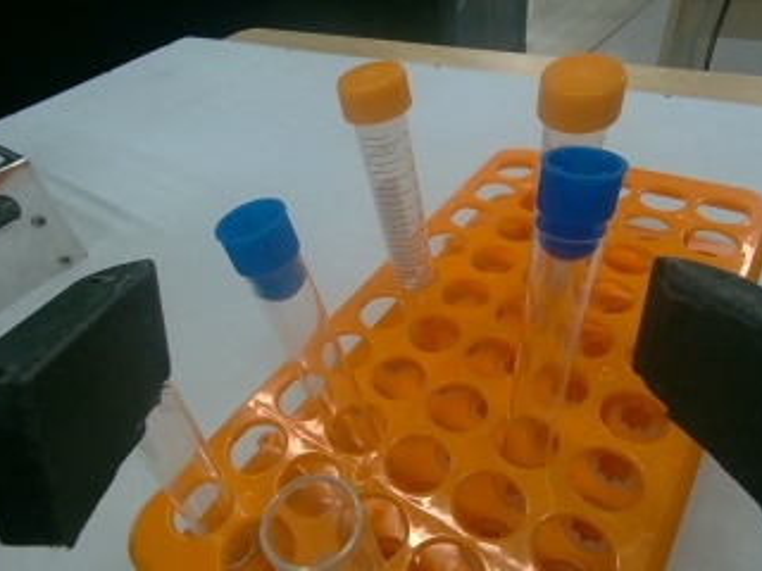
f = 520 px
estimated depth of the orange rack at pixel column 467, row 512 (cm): 14
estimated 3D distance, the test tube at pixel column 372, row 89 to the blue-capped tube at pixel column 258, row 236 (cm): 6
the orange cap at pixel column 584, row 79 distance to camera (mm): 130
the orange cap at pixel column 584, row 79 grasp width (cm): 2
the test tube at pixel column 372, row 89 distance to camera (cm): 15
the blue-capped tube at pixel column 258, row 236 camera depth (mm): 107
